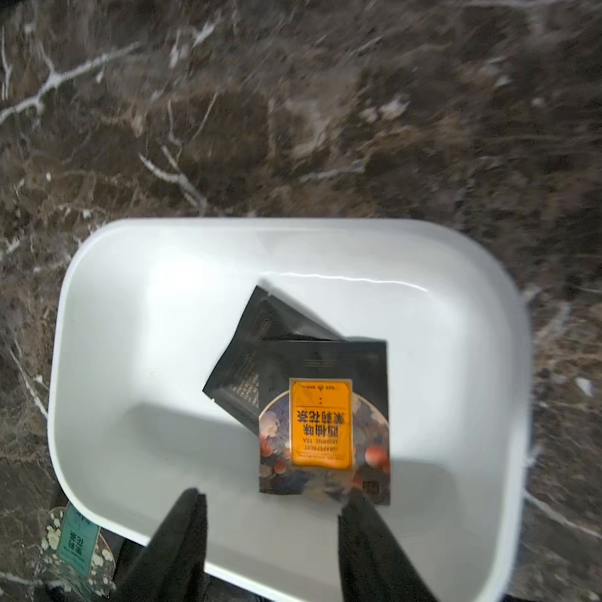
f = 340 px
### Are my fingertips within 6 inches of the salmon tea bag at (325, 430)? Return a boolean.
true

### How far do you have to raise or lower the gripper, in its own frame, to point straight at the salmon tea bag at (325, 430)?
2.4 inches down

